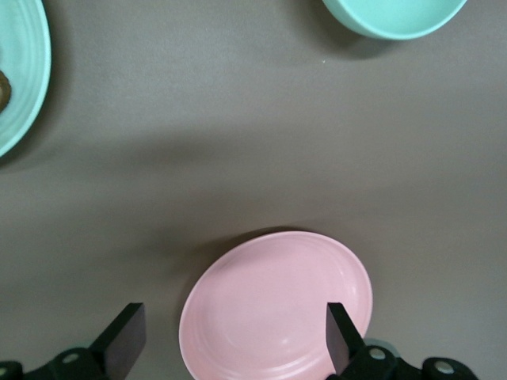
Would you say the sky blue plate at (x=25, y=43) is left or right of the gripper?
Left, no doubt.
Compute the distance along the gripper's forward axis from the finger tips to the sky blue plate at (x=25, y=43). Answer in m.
0.05 m ahead.
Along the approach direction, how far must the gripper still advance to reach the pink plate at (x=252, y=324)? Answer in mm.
147 mm or so.
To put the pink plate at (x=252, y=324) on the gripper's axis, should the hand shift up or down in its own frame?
The gripper should go down.
